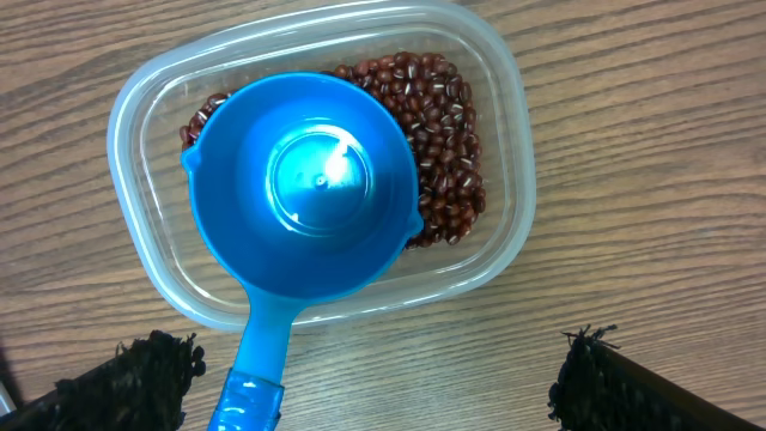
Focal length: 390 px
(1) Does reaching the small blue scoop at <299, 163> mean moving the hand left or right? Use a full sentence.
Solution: The small blue scoop at <299, 163> lies to the gripper's left.
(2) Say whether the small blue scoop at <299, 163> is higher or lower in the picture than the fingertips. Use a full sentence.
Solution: The small blue scoop at <299, 163> is higher in the picture.
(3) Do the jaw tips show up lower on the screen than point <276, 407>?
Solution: No.
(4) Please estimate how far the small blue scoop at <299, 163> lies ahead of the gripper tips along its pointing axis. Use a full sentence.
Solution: Measured along the approach axis, the fingertips are short of the small blue scoop at <299, 163> by 10.2 centimeters.
